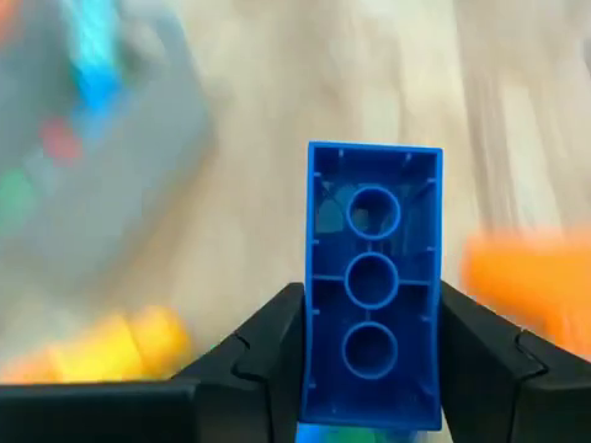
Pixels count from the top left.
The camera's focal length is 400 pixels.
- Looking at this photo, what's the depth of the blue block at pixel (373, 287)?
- Around 0.092 m
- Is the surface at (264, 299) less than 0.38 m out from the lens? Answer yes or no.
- Yes
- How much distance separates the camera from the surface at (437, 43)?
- Around 0.336 m
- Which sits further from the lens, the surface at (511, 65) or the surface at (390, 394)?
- The surface at (511, 65)
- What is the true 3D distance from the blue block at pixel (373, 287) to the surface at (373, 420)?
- Around 0.029 m
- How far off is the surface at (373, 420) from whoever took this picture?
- Around 0.087 m
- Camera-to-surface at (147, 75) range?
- Around 0.244 m
